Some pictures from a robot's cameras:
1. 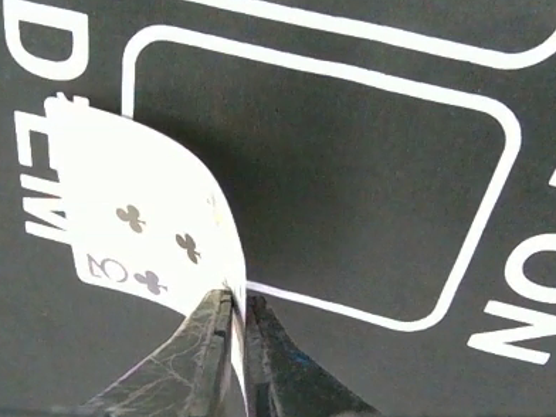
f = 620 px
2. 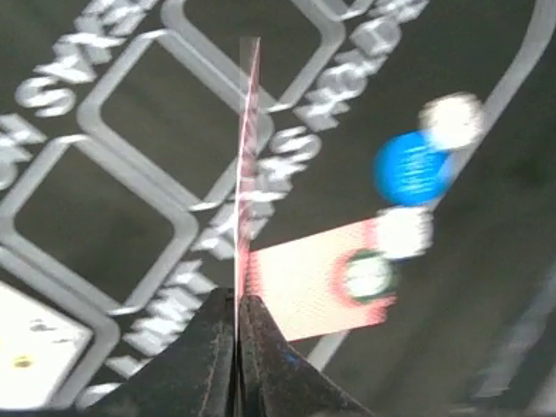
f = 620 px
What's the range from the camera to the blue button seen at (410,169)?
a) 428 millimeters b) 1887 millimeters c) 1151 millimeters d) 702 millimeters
a)
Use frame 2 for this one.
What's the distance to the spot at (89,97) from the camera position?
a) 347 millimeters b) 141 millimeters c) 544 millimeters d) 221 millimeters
a)
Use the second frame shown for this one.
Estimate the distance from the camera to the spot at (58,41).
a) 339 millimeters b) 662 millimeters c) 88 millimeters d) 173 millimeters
a)
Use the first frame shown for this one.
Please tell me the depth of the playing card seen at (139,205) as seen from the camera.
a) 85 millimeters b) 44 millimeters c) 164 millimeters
c)
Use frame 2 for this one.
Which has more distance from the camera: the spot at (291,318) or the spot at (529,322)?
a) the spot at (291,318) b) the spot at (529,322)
b)
